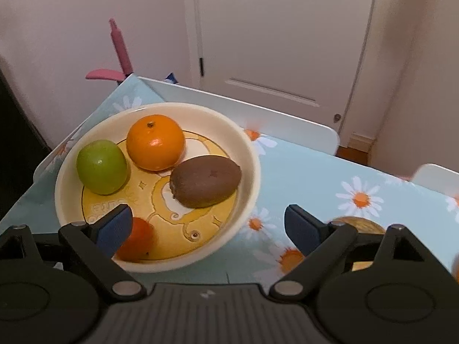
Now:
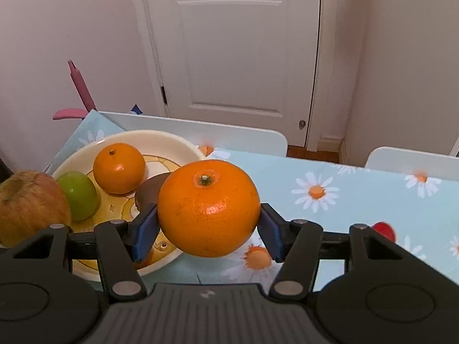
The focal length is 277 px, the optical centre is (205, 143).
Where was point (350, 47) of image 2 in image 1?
[397, 48]
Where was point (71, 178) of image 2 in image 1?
[101, 147]
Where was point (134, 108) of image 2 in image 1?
[170, 76]
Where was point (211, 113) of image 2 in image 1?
[247, 92]
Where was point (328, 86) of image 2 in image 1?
[370, 84]
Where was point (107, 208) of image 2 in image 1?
[136, 184]
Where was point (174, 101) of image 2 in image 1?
[210, 75]
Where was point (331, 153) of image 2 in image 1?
[361, 152]
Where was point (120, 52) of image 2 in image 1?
[162, 18]
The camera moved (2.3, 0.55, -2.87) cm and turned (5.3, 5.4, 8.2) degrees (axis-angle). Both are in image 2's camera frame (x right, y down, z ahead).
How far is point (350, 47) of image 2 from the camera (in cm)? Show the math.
Match in image 1: (397, 48)
Lens distortion: too large to triangulate
Depth: about 99.7 cm
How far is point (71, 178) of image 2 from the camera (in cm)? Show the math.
Match in image 1: (101, 147)
Lens distortion: too large to triangulate
Depth: about 27.4 cm
